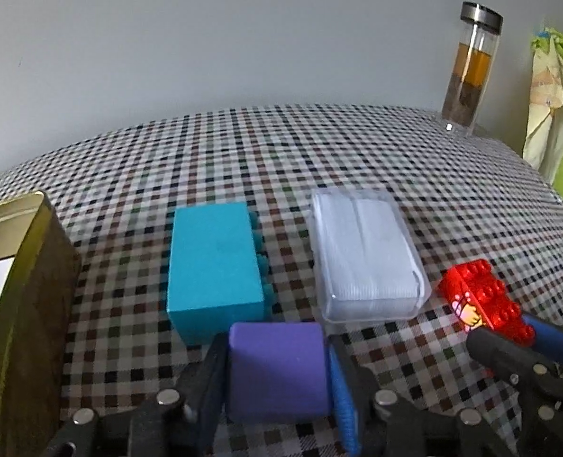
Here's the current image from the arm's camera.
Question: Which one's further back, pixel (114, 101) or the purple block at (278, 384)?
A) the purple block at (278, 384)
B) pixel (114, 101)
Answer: B

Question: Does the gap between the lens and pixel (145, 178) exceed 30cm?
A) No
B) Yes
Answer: A

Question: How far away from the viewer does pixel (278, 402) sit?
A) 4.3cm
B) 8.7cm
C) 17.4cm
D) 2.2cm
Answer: B

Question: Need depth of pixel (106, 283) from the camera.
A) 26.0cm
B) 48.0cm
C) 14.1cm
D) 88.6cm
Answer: C

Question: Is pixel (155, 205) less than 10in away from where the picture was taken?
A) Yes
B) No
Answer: A

